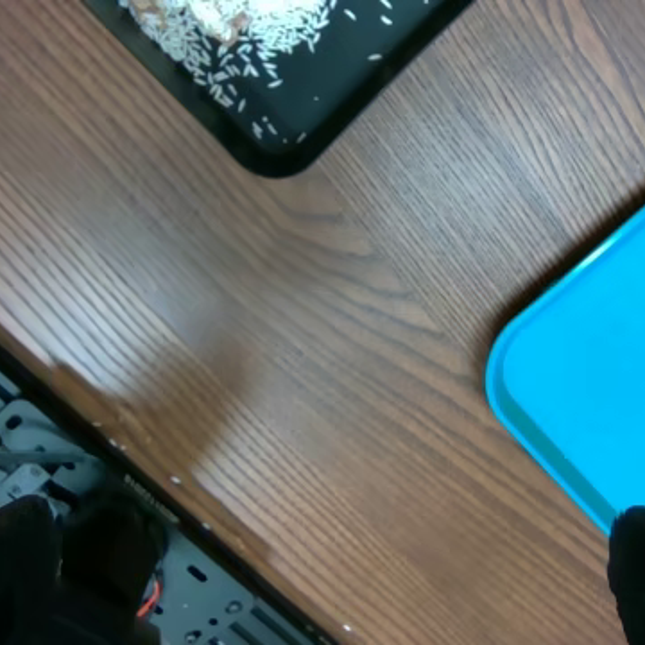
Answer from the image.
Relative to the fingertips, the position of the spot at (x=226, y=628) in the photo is lower.
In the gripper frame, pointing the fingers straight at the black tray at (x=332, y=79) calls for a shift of 0.3 cm to the left and 5.4 cm up.
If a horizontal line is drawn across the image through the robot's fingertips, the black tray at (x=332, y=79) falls above it.
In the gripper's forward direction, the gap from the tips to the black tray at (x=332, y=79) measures 25.7 cm.
